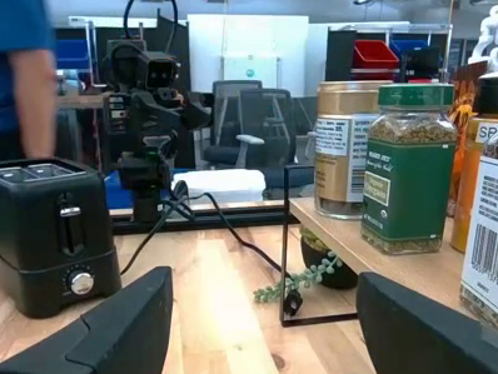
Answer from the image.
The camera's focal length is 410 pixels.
* **the jar located at (412, 131) distance to camera (mm):** 242
* **length (the jar located at (412, 131)) (mm):** 105
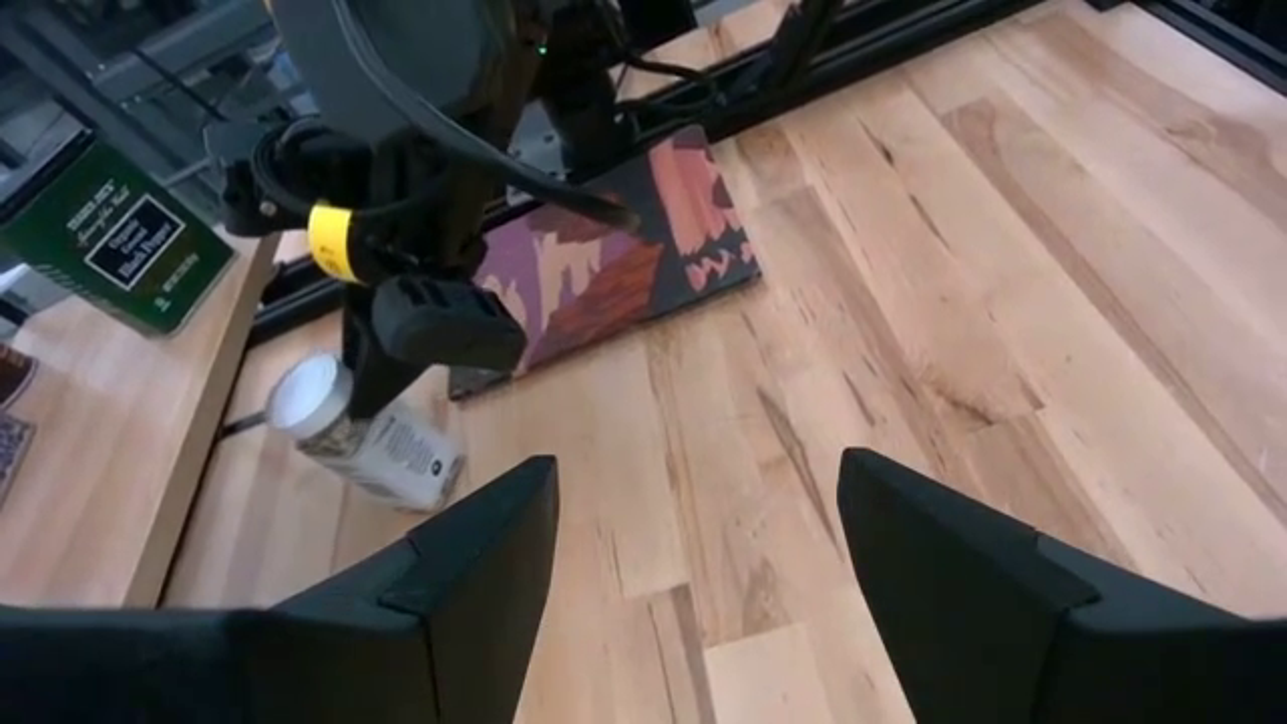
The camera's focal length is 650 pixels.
* **the white lid distance to camera (mm):** 315
